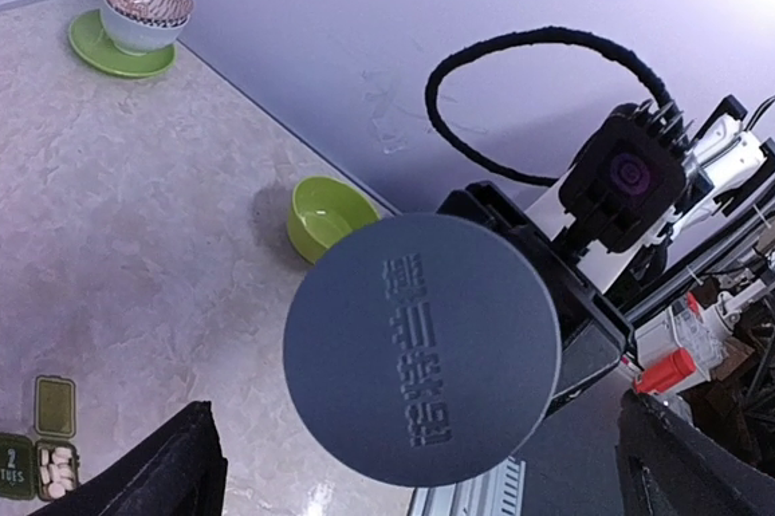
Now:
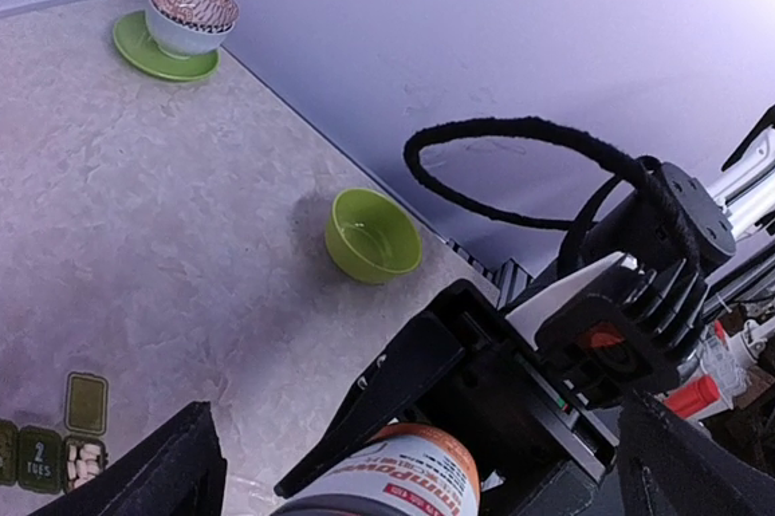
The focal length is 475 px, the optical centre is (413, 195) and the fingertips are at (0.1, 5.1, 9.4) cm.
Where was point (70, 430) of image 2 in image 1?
[40, 435]
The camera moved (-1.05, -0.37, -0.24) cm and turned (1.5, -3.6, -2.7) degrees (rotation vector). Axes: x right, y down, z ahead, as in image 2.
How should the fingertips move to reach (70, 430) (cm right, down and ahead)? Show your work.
In image 1: (40, 435)
Lens distortion: too large to triangulate
Depth by eye ≈ 21.6 cm
Right of the camera ≈ -21.4 cm
Down from the camera ≈ 14.7 cm
From the fingertips = (right, down, depth) - fingertips = (-21.4, 14.7, 21.6) - (0.1, 5.1, 9.4) = (-21.5, 9.6, 12.2) cm
Between the fingers? no
